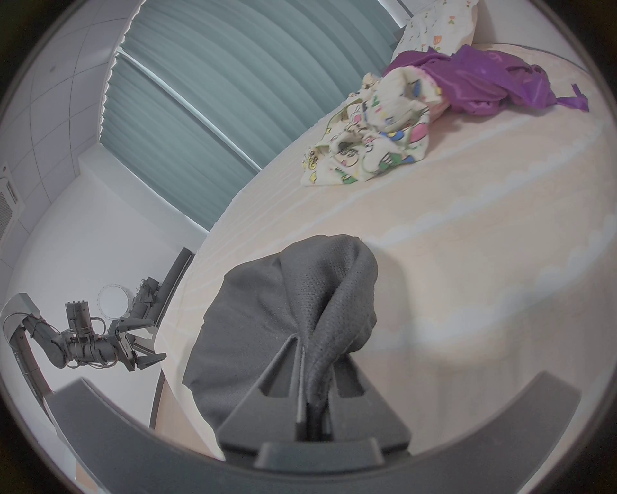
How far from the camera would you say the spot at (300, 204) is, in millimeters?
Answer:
about 291 mm
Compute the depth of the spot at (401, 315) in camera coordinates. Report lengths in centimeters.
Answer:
about 9.3 cm
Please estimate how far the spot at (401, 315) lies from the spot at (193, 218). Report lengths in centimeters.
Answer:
about 294.7 cm
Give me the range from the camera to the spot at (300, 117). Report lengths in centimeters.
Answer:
about 121.1 cm
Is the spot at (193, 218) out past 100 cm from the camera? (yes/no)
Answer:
yes
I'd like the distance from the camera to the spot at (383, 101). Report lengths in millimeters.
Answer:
about 123 mm
